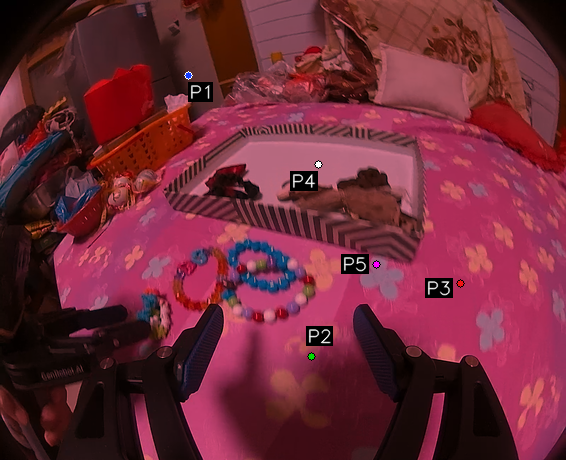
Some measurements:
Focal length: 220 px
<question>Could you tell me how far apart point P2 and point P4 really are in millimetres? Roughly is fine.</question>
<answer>259</answer>
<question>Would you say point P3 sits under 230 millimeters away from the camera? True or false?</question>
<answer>True</answer>
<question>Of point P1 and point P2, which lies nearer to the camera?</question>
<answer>point P2</answer>
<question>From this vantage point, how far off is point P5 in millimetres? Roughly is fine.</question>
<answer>180</answer>
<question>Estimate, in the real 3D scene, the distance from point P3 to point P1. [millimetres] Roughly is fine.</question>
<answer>1831</answer>
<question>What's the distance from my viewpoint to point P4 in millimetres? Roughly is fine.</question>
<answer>301</answer>
